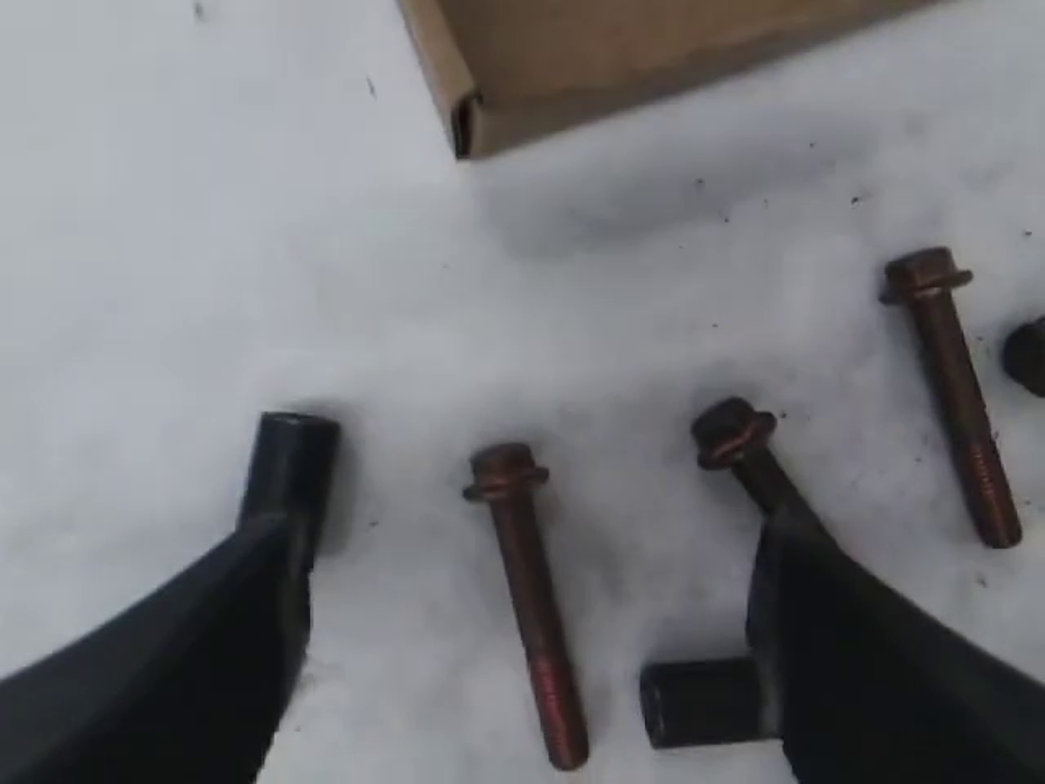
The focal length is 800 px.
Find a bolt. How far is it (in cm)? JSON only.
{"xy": [920, 278], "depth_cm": 19.2}
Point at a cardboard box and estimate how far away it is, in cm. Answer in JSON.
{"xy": [520, 69], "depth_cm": 19.9}
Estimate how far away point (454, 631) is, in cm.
19.0
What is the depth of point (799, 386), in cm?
20.1
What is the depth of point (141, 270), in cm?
19.1
